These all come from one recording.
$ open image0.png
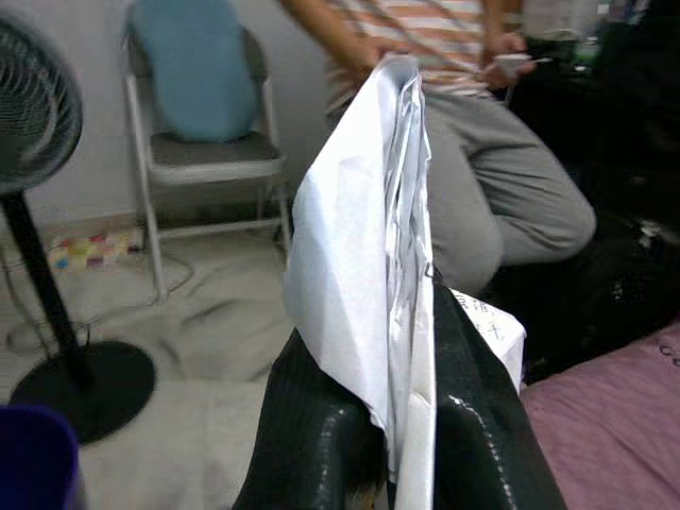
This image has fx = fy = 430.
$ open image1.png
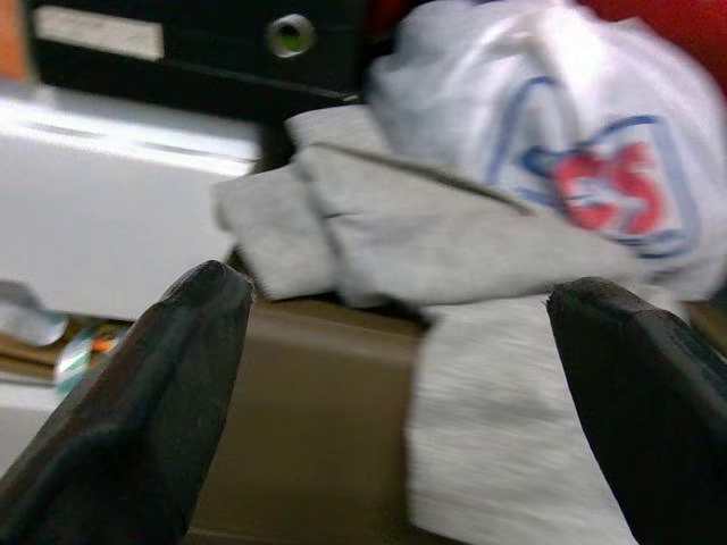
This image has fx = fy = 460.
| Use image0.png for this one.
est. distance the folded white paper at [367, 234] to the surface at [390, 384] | 0.022 meters. |
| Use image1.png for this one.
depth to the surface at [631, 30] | 0.344 meters. |
